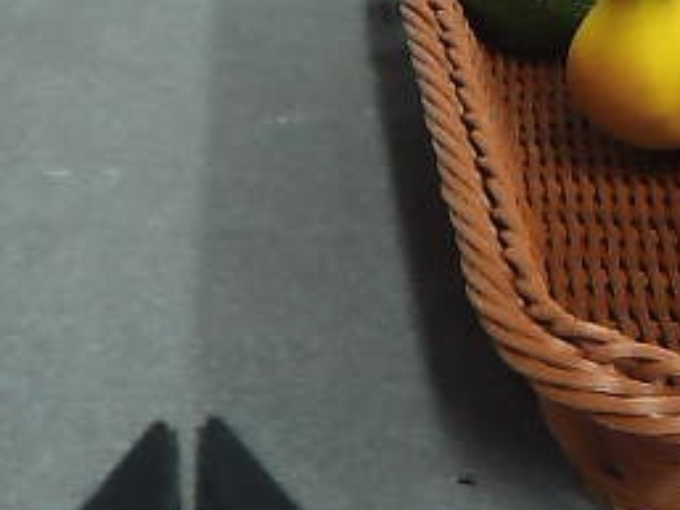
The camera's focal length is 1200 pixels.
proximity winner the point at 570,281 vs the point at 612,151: The point at 570,281.
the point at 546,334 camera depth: 23 cm.
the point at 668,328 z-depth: 32 cm.
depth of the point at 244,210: 36 cm.
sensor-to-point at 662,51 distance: 33 cm.
